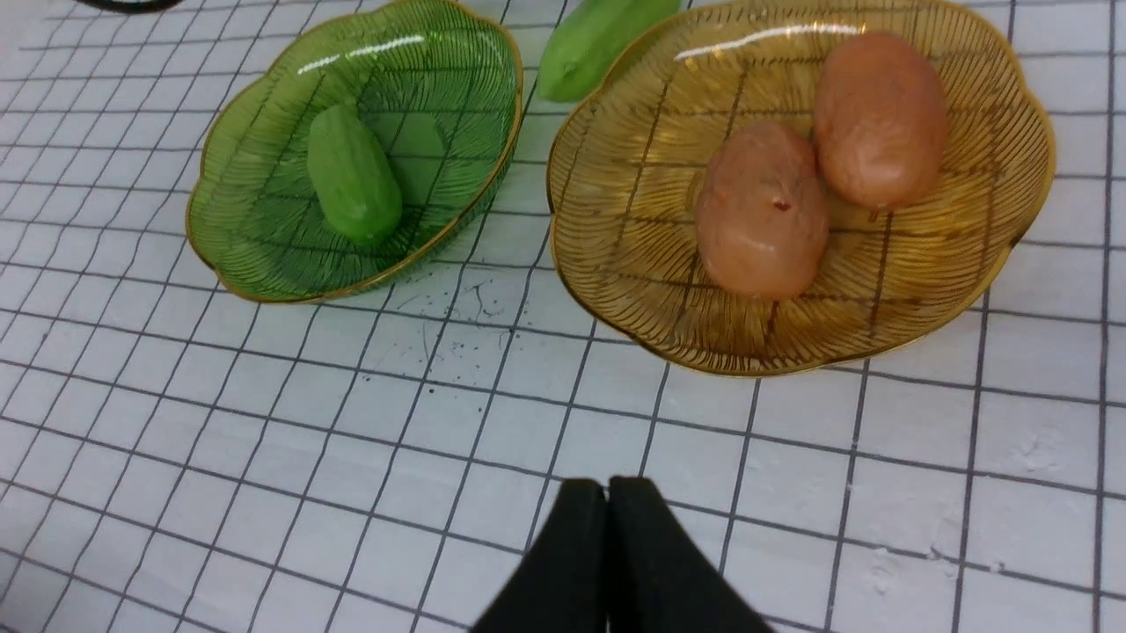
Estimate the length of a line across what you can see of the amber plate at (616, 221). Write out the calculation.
True size ~ 24.6 cm
Opposite edges: (548, 188), (1049, 188)
Apparent size = 1049 - 548 = 501 px
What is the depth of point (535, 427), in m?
0.43
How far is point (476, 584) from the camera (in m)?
0.40
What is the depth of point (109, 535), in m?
0.49
